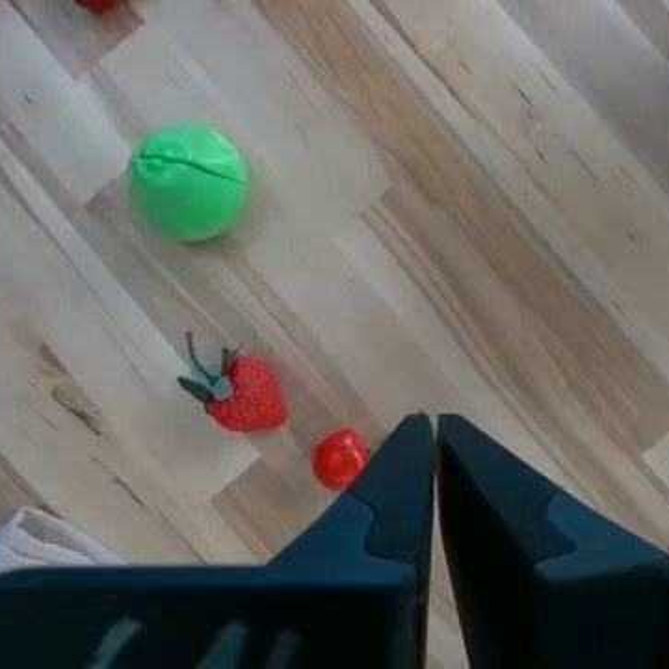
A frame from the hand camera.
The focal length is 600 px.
Suppose a grasp at the current spot misses the green round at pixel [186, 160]. Seen from the camera, which side of the empty grasp is the green round on, right or left? left
If horizontal pixel positions are counted from the image's left edge, is the green round's value larger or smaller than the gripper's? smaller
